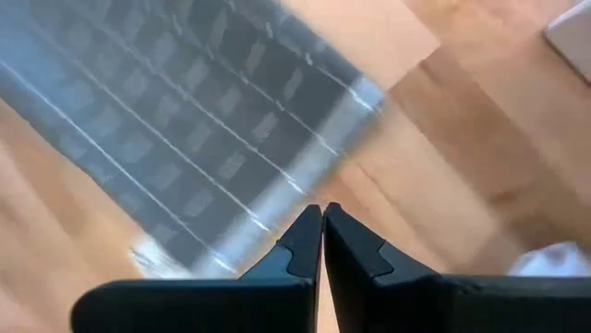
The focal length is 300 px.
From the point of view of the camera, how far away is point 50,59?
0.231 m

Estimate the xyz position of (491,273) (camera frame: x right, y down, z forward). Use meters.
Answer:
(0.123, 0.067, 0.186)

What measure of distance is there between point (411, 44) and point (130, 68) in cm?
19.7

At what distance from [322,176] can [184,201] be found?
0.340 ft

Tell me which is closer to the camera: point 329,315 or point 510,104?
point 510,104

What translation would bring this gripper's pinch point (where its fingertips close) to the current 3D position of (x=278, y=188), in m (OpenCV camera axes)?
(-0.023, -0.004, 0.096)

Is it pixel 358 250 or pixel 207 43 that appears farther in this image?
pixel 207 43

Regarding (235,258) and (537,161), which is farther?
(235,258)

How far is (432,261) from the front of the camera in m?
0.192

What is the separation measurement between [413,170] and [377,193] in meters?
0.027

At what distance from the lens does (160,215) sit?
0.733ft

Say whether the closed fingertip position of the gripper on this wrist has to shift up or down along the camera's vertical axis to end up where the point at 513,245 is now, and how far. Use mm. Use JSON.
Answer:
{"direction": "down", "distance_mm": 30}

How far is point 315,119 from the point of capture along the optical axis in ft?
0.647

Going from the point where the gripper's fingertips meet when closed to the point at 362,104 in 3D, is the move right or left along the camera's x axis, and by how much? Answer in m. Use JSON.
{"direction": "right", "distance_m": 0.032}

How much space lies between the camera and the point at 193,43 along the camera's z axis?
0.208 metres

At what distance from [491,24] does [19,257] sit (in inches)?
15.55

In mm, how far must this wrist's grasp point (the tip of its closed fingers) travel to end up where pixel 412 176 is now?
103

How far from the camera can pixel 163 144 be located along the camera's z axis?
219 mm

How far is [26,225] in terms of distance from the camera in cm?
24.8

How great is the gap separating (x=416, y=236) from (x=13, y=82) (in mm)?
330

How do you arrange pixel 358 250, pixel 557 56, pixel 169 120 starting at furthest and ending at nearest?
pixel 169 120
pixel 557 56
pixel 358 250

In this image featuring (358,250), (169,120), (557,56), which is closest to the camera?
(358,250)

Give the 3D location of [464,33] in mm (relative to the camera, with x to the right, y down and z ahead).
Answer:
(101, -80, 178)

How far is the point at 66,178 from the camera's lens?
0.237 m

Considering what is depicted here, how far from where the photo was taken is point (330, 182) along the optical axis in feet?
0.653

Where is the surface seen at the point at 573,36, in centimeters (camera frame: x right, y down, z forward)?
(14.6, -6.9, 15.6)
